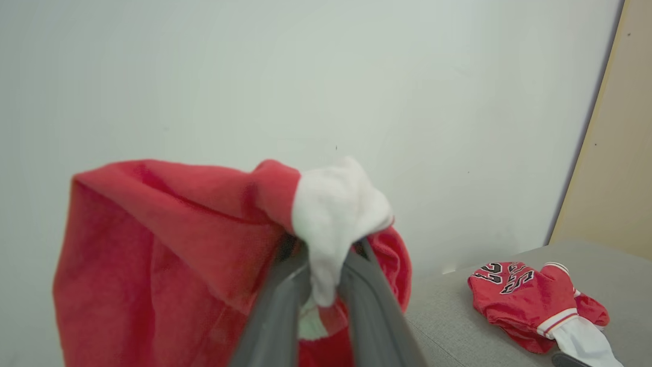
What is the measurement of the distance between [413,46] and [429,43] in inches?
2.18

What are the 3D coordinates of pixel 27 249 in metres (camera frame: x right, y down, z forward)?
(-0.443, 0.098, 0.408)

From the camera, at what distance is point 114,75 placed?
0.409 metres

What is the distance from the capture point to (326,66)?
23.31 inches

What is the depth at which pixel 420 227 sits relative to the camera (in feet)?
2.998

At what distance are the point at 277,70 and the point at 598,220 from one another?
58.43 inches

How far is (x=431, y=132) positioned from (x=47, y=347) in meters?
0.926

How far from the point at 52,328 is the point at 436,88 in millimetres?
939

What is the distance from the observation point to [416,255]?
0.944 meters

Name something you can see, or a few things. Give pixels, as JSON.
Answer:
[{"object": "grey seat", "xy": [640, 301]}]

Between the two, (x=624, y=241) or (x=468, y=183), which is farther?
(x=624, y=241)

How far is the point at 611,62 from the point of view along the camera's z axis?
1.203 metres

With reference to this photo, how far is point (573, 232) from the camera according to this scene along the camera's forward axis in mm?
1353

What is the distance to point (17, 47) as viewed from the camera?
0.341 metres

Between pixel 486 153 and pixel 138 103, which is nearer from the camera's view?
pixel 138 103

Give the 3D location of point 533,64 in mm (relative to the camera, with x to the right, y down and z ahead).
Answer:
(688, -395, 985)

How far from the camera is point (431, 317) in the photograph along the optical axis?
52.9 cm

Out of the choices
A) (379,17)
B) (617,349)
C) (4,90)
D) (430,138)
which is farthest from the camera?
(430,138)
